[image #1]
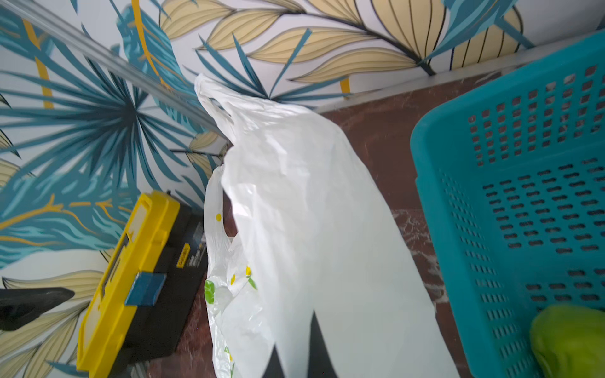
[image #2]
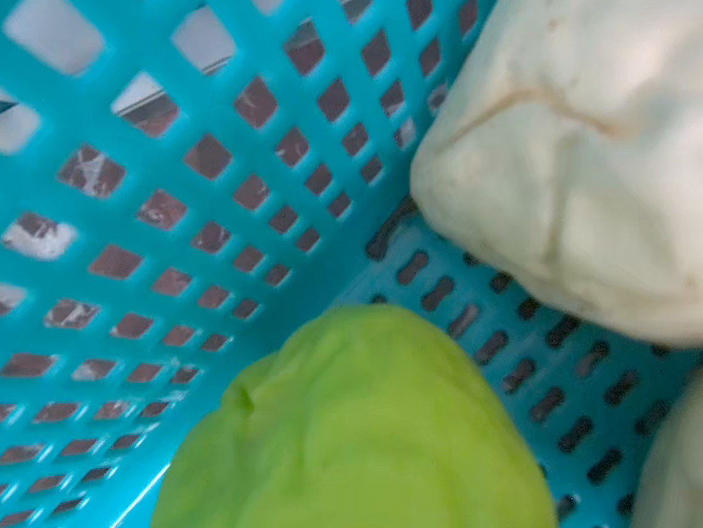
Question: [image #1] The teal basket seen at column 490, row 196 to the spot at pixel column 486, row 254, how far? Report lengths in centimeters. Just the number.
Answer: 7.2

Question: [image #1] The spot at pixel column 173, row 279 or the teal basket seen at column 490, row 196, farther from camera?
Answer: spot at pixel column 173, row 279

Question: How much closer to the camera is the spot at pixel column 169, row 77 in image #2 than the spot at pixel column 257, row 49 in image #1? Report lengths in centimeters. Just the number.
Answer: 36.1

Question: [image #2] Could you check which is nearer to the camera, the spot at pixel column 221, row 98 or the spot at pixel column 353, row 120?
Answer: spot at pixel column 221, row 98

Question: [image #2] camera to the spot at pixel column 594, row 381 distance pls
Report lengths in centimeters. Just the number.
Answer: 11.2

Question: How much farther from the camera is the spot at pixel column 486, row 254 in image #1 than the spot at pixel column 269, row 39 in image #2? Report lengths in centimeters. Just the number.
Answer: 13.9

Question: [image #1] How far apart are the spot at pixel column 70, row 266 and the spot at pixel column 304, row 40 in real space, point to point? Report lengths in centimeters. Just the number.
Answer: 74.2

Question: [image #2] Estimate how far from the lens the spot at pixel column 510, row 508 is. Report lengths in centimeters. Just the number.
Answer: 6.7

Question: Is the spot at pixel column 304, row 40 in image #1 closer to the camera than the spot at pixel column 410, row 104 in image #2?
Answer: Nope.

